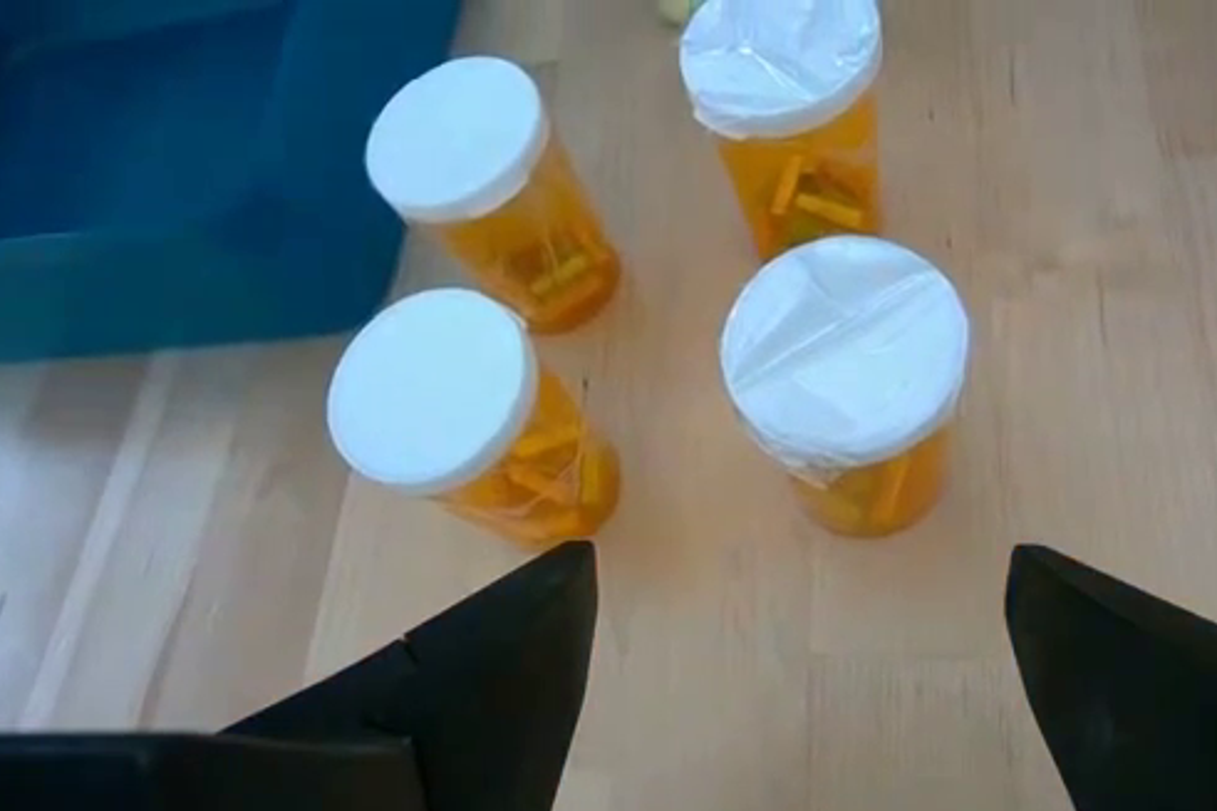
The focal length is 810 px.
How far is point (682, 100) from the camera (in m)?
0.275
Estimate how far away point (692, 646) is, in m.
0.201
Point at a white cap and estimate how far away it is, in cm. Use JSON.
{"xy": [434, 375], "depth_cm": 16.6}
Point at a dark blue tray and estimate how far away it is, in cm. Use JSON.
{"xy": [115, 197], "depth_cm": 32.0}
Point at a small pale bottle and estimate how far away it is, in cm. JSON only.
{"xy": [457, 425], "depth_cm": 16.0}
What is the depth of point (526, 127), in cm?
18.8
